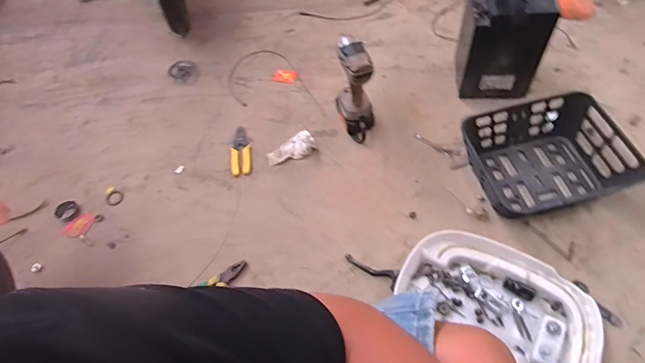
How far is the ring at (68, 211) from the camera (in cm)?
100.3
